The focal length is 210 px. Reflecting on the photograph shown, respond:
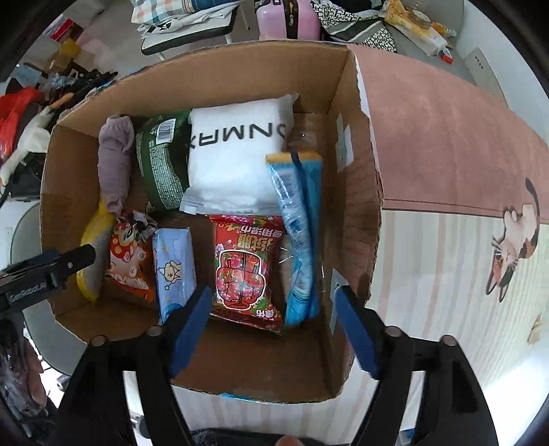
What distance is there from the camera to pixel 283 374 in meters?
0.135

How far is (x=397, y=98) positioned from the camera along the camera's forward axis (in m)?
0.186

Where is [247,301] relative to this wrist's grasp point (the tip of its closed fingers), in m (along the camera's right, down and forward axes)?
(-0.022, 0.023, 0.045)

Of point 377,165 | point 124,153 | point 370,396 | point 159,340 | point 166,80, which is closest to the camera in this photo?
point 159,340

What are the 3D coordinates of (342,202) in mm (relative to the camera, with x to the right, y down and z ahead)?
(53, -23, 154)

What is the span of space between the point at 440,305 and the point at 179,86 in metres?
0.377

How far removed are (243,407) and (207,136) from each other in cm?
35.0

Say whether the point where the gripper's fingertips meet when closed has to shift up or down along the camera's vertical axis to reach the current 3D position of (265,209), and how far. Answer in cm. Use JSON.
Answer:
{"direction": "up", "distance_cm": 5.5}

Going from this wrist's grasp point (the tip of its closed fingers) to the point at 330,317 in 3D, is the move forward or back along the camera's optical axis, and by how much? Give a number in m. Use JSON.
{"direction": "forward", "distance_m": 0.035}

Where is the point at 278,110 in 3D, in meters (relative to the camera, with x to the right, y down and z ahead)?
(0.005, -0.094, 0.144)

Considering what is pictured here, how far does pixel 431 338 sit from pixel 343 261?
8.49 inches

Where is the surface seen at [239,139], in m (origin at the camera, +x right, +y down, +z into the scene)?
(-0.024, -0.069, 0.145)

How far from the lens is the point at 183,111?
6.85 inches

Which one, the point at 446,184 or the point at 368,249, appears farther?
the point at 446,184

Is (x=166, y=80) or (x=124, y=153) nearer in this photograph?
(x=166, y=80)

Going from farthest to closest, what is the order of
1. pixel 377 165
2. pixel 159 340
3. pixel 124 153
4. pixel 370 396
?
1. pixel 370 396
2. pixel 124 153
3. pixel 377 165
4. pixel 159 340

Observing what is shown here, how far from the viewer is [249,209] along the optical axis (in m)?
0.170

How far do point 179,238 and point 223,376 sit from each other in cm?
12.1

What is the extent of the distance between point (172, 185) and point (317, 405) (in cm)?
33.4

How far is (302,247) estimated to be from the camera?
0.158m

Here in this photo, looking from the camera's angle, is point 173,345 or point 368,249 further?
point 368,249

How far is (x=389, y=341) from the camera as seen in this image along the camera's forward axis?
0.213ft

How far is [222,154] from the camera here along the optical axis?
149 mm

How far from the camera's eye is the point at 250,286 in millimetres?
171

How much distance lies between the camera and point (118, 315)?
0.192 meters

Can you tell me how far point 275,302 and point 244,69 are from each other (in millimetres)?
213

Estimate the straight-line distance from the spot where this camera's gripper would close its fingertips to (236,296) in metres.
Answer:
0.059
